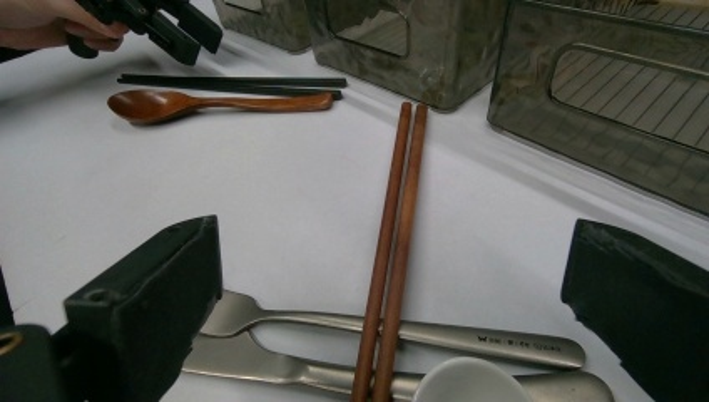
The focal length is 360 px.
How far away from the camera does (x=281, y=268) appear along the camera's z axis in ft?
0.59

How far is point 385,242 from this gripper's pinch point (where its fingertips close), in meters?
0.06

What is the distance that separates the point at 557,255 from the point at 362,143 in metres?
0.13

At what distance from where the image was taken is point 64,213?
0.23 meters

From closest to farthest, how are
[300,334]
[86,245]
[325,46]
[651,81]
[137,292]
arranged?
[137,292], [300,334], [86,245], [651,81], [325,46]

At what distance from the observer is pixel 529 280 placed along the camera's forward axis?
15.8 cm

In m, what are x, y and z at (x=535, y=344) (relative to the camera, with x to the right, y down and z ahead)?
(0.068, 0.054, 0.136)

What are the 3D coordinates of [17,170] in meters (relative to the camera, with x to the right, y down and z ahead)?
(-0.256, -0.024, 0.275)

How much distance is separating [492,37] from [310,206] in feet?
0.54

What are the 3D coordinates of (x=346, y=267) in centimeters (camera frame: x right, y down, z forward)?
(-0.4, 3.2, 17.5)

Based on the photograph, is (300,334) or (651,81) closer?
(300,334)

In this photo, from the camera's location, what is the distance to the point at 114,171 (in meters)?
0.26

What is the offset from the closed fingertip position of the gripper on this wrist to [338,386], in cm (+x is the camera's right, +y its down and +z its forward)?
(-1.5, 6.1, 2.0)

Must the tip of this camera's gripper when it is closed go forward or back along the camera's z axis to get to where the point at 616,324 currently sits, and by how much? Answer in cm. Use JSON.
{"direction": "back", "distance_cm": 4.1}

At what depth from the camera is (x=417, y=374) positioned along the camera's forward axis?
0.13 m

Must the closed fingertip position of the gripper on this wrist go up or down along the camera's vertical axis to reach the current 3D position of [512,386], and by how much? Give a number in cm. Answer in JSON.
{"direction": "down", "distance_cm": 5.1}

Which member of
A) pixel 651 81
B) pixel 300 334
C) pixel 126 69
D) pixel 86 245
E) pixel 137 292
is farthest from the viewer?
pixel 126 69

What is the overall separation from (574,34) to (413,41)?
9.5cm

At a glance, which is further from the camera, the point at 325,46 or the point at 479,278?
the point at 325,46

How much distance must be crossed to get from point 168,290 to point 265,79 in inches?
10.78

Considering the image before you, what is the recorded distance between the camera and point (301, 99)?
274 mm

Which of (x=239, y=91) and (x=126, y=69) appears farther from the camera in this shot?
(x=126, y=69)

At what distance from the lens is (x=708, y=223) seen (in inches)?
6.48

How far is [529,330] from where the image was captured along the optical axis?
0.14 meters

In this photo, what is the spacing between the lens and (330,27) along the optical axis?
0.932 ft

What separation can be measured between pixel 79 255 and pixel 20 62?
393mm

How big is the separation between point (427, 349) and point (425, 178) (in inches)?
3.86
